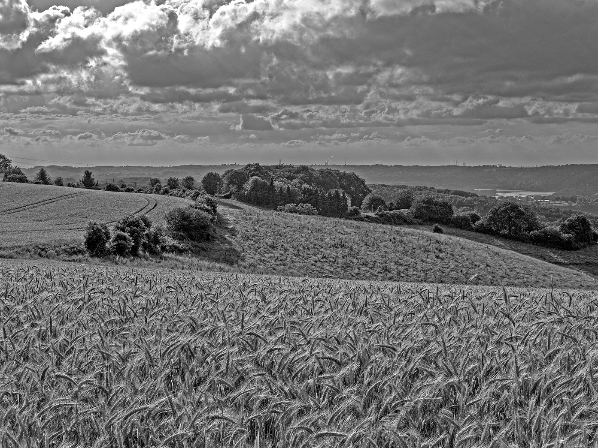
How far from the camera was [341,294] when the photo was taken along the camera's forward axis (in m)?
7.21

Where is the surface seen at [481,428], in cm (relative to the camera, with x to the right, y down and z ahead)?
(96, 108, 305)

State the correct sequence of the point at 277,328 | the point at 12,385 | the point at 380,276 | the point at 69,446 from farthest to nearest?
the point at 380,276
the point at 277,328
the point at 12,385
the point at 69,446

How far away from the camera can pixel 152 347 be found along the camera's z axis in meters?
4.37

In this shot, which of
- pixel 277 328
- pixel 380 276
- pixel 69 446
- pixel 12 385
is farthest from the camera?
pixel 380 276

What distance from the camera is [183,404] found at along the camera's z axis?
3425mm

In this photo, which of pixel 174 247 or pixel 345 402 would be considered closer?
pixel 345 402

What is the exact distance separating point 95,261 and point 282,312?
56.2m

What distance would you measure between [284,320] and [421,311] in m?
1.55

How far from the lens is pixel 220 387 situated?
3.66m

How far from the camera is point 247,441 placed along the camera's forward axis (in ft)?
9.92

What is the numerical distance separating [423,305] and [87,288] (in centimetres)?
398

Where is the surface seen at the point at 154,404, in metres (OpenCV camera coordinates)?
(-0.73, 0.92, 3.04)

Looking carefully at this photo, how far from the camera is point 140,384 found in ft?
11.9

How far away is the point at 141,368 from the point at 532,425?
96.9 inches

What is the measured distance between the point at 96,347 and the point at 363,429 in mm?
2144

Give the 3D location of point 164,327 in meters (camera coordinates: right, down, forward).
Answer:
(-1.11, 0.86, 4.95)

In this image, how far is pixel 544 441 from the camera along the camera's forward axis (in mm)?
2884

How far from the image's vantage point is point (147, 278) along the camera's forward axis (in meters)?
8.81

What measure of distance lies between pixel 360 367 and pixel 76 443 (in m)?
1.81

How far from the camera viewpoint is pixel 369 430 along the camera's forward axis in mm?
3003

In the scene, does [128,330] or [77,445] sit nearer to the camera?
[77,445]

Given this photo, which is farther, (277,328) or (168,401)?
(277,328)
